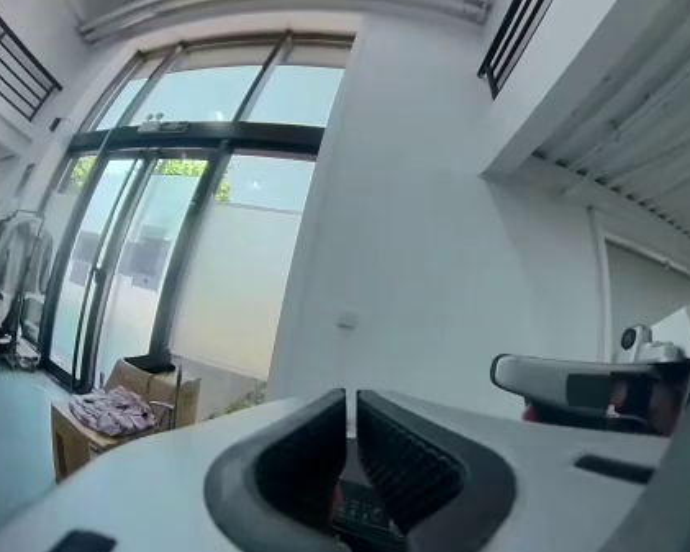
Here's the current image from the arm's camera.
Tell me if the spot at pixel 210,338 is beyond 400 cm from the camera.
No
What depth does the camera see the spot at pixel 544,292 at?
Roughly 138.8 cm
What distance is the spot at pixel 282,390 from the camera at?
Roughly 123.6 cm
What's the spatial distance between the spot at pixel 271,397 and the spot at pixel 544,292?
Roughly 181.4 cm
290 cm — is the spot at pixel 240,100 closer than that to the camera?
Yes
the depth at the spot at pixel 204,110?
Roughly 203.7 cm
